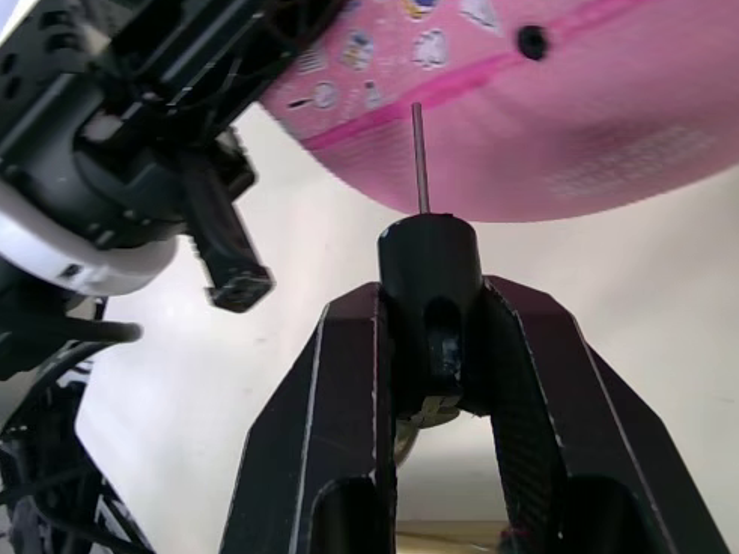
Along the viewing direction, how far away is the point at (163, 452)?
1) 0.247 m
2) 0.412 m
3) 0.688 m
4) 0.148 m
2) 0.412 m

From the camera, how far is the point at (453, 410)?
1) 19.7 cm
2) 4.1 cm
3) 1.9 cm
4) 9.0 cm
4) 9.0 cm

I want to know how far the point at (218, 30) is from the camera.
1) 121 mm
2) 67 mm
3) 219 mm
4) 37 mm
1) 121 mm

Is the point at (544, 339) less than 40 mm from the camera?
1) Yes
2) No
2) No

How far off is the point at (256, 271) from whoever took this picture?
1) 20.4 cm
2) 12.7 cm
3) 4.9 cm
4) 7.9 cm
2) 12.7 cm

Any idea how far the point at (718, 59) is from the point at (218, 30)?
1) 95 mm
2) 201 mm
1) 95 mm

